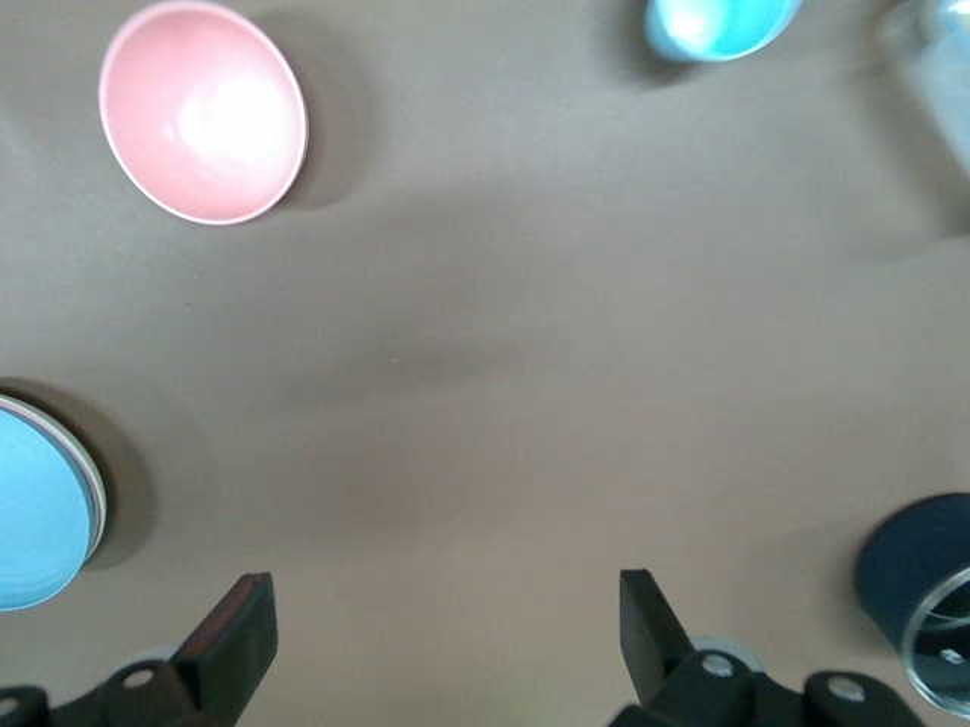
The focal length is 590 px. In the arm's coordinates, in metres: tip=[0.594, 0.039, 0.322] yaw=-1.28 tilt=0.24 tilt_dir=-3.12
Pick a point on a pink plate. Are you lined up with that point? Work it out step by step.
Pink plate: at (203, 112)
Spot straight below the gripper: (495, 302)
Offset right in the image ~ -0.208 m
Offset up in the image ~ 0.146 m
Image right, in the arm's axes = (cos(yaw), sin(yaw)) = (cos(-1.28), sin(-1.28)) = (0.287, -0.958)
Image up, in the arm's axes = (-sin(yaw), cos(yaw)) = (0.958, 0.287)
Move = offset right * image right + offset up * image up = -0.208 * (0.287, -0.958) + 0.146 * (0.958, 0.287) = (0.080, 0.241) m
Goal = tip + move = (0.594, 0.039) + (0.080, 0.241) = (0.674, 0.280) m
Length of the move = sqrt(0.080**2 + 0.241**2) = 0.254 m
Lined up (within 0.02 m)? 0.254 >= 0.02, so no
